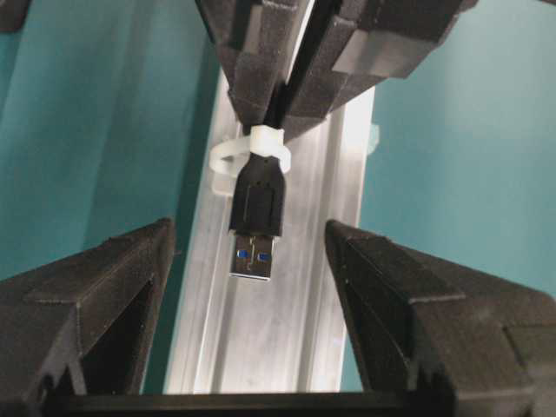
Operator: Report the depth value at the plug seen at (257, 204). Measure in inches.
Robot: 6.1 inches
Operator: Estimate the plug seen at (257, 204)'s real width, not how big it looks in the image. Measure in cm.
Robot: 1.4 centimetres
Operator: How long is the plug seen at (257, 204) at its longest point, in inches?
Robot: 1.4 inches
